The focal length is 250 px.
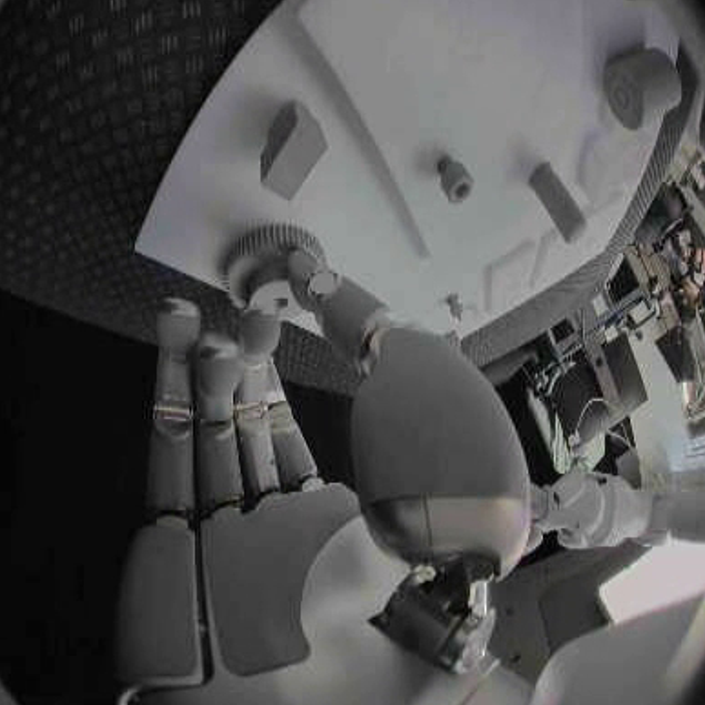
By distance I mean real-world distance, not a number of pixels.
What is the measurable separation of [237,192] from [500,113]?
4.75 inches

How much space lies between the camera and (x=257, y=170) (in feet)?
0.287

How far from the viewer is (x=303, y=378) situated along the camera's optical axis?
320 millimetres

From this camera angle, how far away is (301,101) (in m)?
0.071

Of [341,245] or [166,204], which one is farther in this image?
[341,245]

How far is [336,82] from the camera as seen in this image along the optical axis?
6.9 centimetres

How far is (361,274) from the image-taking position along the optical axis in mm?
169

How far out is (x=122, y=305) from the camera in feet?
0.381

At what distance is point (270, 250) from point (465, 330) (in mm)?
316

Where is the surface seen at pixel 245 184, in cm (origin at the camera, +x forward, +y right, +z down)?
(9.1, -4.6, -6.0)

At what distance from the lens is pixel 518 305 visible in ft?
1.094

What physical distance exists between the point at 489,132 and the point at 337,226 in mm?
86

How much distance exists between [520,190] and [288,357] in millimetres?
237

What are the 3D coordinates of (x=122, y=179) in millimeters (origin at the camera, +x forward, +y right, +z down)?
(65, -98, -61)

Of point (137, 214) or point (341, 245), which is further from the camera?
point (341, 245)

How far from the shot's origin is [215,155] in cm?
7.6

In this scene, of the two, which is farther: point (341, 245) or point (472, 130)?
point (341, 245)
